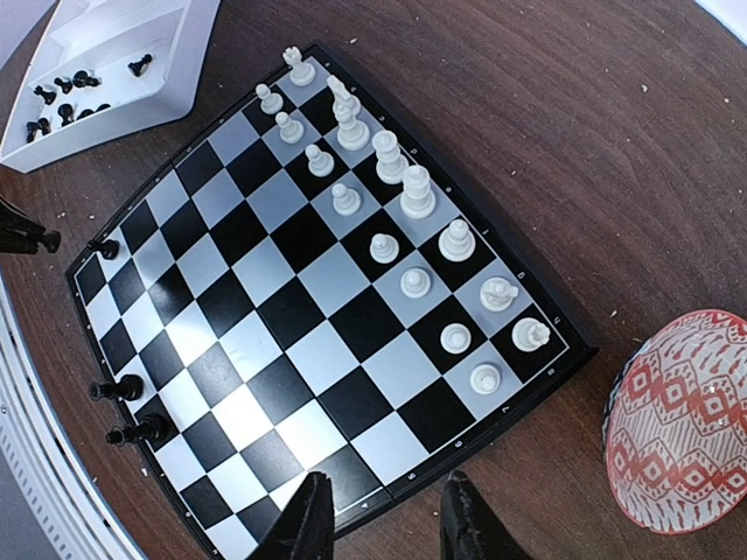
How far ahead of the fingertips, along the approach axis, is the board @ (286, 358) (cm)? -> Measured along the approach axis, the fingertips are short of the board @ (286, 358) by 11.9 cm.
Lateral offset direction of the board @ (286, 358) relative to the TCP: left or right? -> The board @ (286, 358) is positioned to the gripper's left.
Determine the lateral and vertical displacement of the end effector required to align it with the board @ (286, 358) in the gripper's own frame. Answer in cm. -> The in-plane displacement from the gripper axis to the board @ (286, 358) amounts to 5.5 cm to the left and 4.4 cm down.
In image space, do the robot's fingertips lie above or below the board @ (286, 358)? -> In the image, the robot's fingertips are below the board @ (286, 358).
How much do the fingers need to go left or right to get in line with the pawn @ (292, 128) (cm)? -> The lateral move that lines the hand up with the pawn @ (292, 128) is 5.7 cm to the left.
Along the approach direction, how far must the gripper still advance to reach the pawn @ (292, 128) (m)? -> The pawn @ (292, 128) lies ahead of the gripper tips, along the gripper axis, by 0.187 m.
